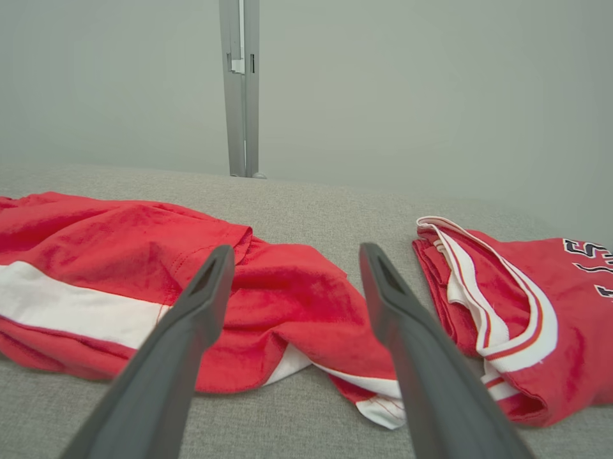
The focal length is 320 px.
Which one's further back, the jersey at <547, 306> or the garment at <119, 255>? jersey
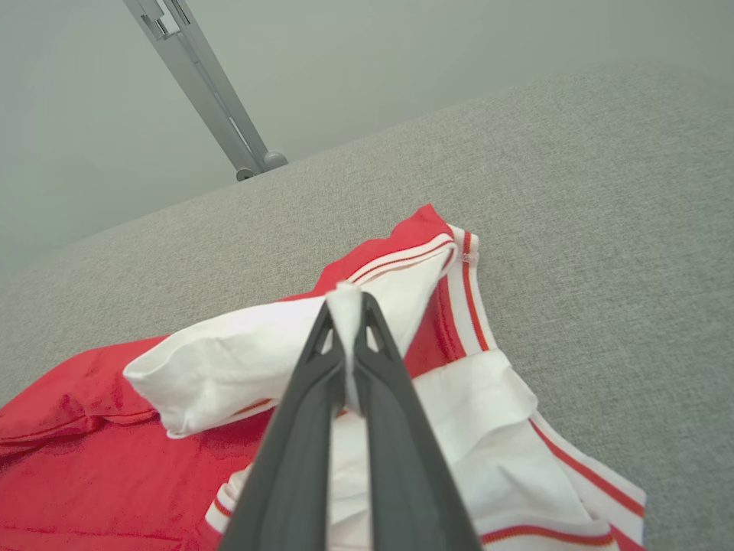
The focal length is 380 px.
Which one's further back, the surface at <259, 298> or the metal post at <206, 85>? metal post at <206, 85>
